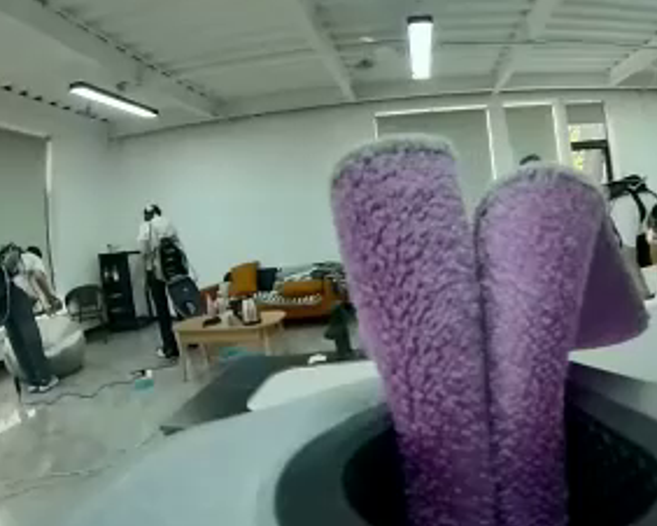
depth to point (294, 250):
490 cm
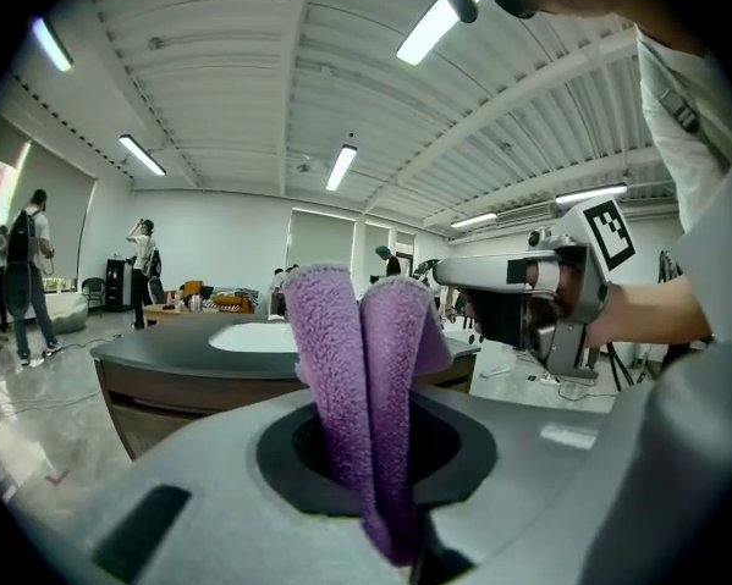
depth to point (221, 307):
279 cm
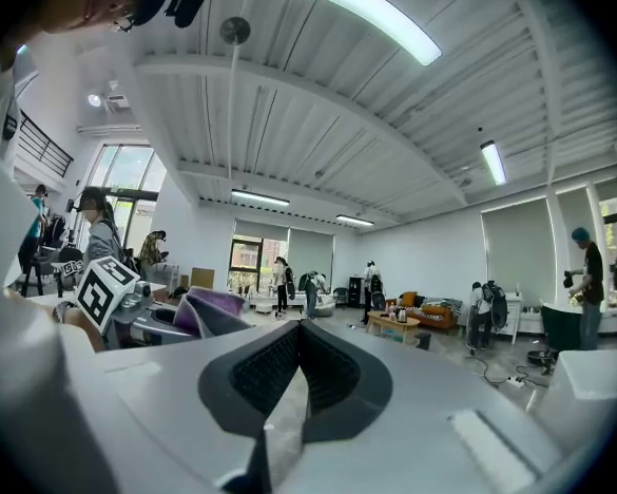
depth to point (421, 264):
377 cm
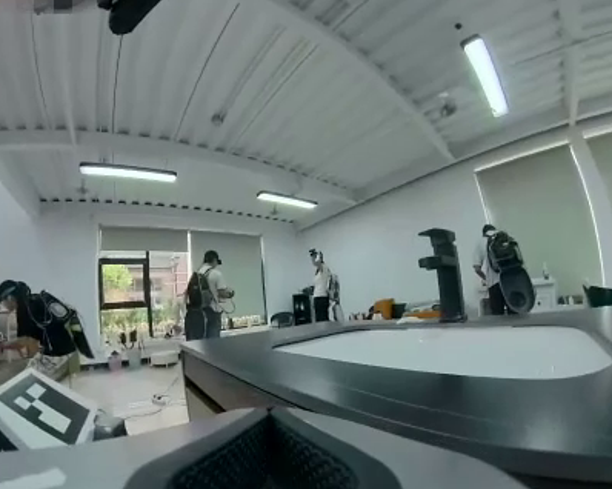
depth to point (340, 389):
14 cm
